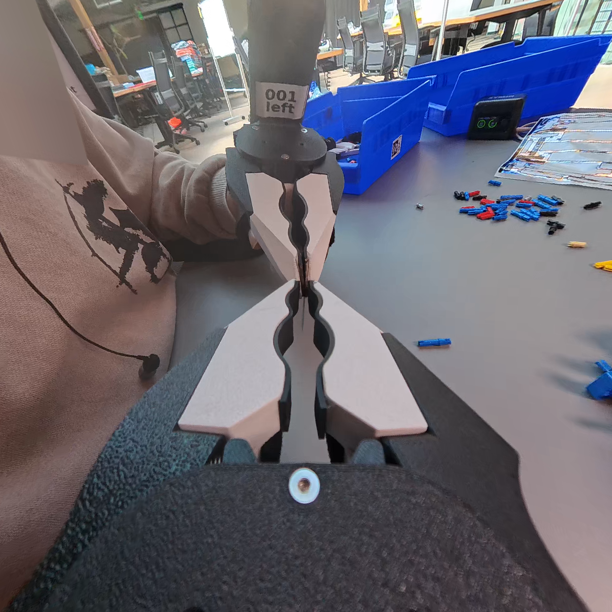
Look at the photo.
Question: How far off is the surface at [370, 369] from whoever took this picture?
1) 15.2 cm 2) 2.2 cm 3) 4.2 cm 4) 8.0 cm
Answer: 4

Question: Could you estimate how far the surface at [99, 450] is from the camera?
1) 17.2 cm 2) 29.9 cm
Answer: 1

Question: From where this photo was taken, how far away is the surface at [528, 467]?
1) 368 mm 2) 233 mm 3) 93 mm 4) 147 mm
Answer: 4

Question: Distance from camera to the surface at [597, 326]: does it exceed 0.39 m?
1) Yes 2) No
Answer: 2

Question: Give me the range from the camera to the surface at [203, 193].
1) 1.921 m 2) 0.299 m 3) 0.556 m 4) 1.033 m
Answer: 2

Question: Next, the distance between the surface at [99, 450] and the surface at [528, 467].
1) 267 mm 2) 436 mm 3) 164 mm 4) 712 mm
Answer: 1

